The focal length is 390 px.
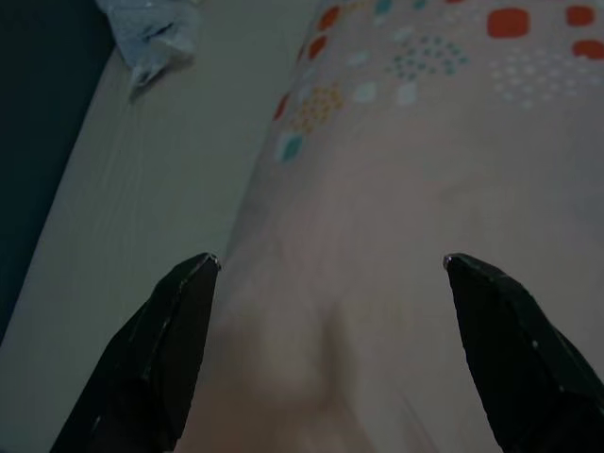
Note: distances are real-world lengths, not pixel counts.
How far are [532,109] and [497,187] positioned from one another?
0.067 metres

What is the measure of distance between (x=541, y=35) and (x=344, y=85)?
15.1 centimetres

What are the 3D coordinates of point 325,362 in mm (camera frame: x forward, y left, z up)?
(224, -12, -78)

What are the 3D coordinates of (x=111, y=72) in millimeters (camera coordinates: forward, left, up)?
(772, 377, 303)

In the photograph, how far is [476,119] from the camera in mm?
272

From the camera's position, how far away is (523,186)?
0.238m

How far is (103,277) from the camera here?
509 millimetres

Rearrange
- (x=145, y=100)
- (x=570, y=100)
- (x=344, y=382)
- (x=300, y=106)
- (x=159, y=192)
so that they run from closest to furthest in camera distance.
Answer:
(x=344, y=382), (x=570, y=100), (x=300, y=106), (x=159, y=192), (x=145, y=100)

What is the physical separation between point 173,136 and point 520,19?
0.490 meters

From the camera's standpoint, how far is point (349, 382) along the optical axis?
21.5 cm

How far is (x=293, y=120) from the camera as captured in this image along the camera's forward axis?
36.3 cm

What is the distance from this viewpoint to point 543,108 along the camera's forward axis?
0.859 ft

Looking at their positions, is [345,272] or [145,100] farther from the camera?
[145,100]

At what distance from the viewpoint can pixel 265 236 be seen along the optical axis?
0.293m

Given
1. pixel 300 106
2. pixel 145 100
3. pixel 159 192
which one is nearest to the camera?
pixel 300 106

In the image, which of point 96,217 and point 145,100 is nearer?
point 96,217

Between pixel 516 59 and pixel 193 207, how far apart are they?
39.7cm

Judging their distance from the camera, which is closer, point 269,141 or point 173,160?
point 269,141

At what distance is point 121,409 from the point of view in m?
0.065

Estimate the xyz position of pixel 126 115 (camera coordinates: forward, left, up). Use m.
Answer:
(0.687, 0.310, 0.193)

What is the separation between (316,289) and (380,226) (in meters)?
0.058

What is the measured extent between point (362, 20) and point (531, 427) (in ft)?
1.314

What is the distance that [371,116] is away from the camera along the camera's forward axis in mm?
305
